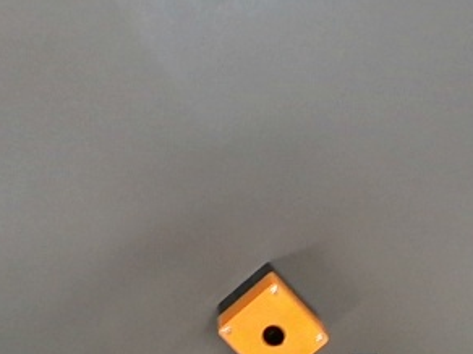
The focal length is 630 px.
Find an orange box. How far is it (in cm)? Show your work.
Position in the image: (264, 324)
Edge pixels: (237, 353), (300, 300)
Apparent size = √((300 − 237)² + (353 − 300)²) = 82 px
Actual size ≈ 7.8 cm
Depth = focal length × actual size ÷ apparent size = 630 × 7.8 ÷ 82 = 59.9 cm
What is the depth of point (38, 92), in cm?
61.8
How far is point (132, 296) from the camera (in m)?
0.646
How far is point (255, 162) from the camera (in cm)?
62.5
